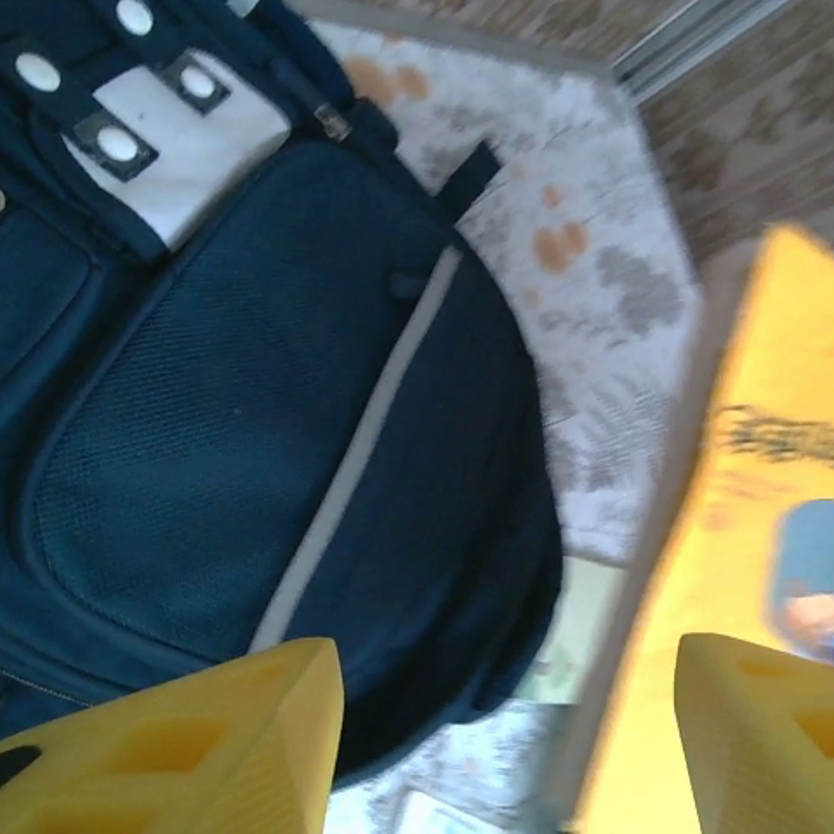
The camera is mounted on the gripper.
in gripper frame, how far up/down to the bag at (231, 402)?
down: 0.037 meters
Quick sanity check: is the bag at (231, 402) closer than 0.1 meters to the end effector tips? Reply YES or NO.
NO
